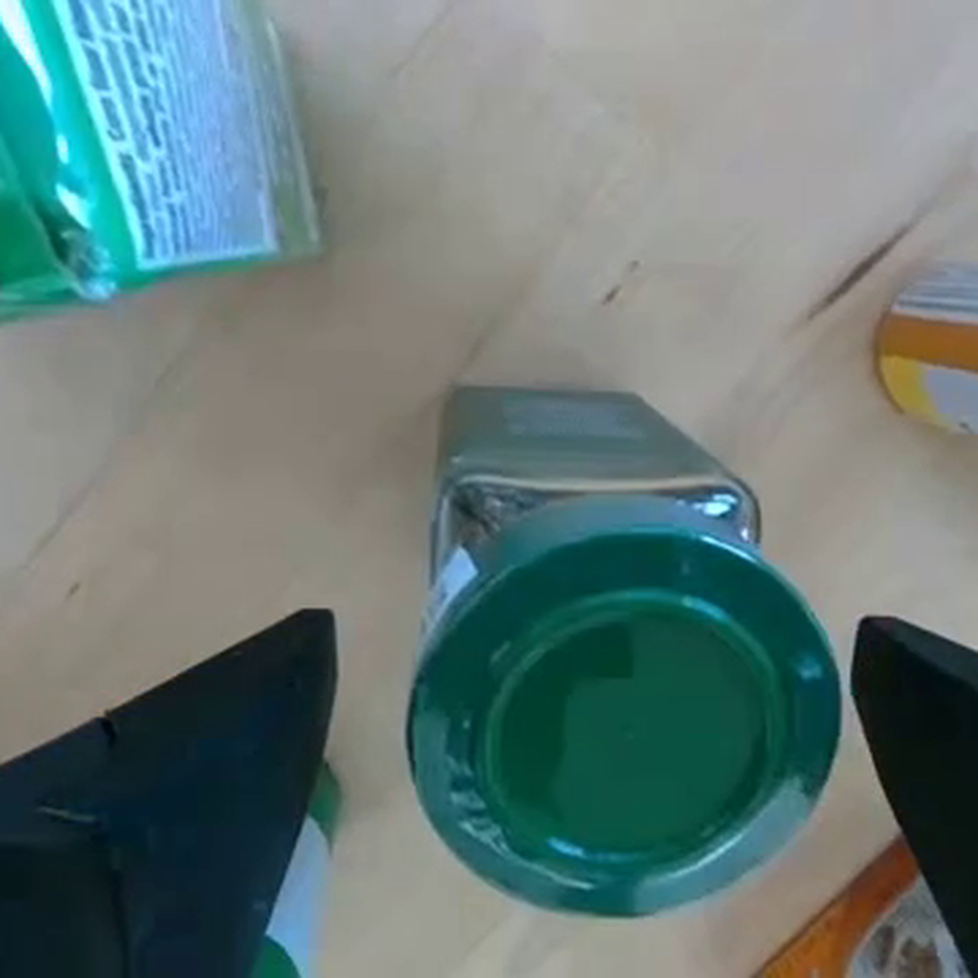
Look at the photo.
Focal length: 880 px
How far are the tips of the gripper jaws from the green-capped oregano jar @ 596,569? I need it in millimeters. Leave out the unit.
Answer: 26
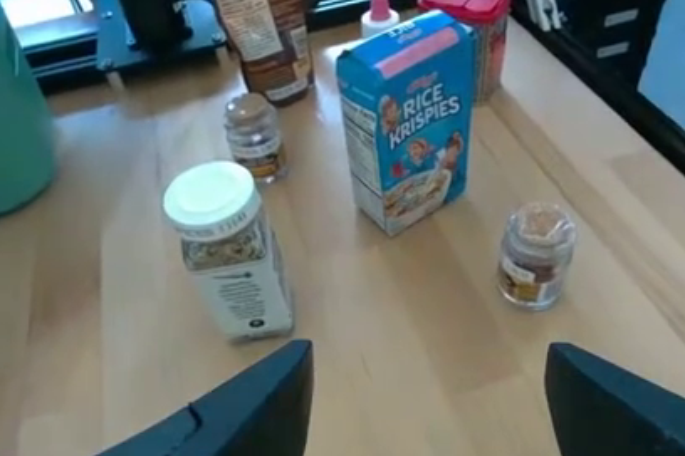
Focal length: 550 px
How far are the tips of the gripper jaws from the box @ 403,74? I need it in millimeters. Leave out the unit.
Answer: 225
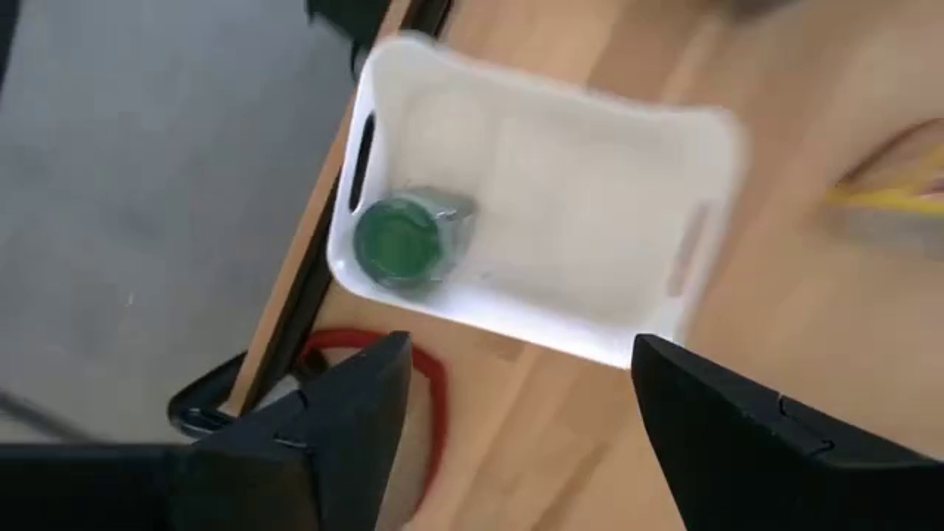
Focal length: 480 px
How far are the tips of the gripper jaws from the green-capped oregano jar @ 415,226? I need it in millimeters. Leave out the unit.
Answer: 147
